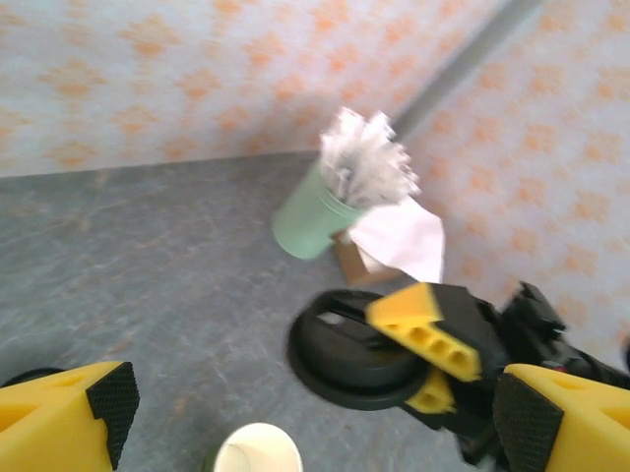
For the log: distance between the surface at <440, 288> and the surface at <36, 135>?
~47.7 cm.
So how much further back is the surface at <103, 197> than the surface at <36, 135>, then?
~8.3 cm.
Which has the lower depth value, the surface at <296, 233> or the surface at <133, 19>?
The surface at <133, 19>.
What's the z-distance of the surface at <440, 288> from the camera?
~23.1 cm.
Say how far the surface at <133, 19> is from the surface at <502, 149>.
~63.4 cm.
